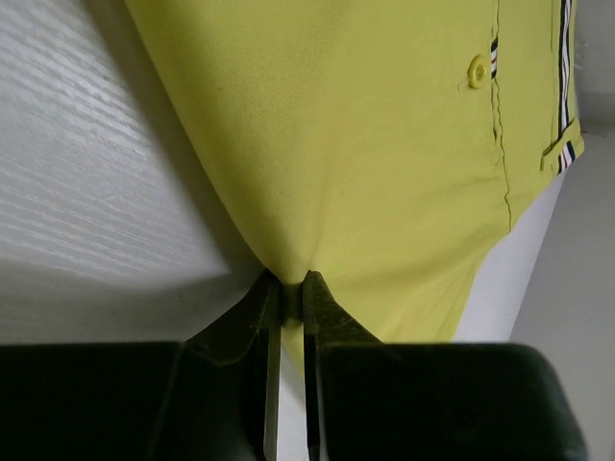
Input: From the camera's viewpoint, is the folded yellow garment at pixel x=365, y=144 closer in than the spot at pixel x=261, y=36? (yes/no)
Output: No
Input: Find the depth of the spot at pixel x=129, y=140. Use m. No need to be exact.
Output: 0.10 m
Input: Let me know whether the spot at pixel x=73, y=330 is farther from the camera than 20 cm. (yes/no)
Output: No
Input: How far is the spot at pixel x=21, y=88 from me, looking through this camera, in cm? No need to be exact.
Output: 8 cm
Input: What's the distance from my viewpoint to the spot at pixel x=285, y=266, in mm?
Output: 132 mm
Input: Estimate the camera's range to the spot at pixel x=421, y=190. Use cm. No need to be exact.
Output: 19 cm
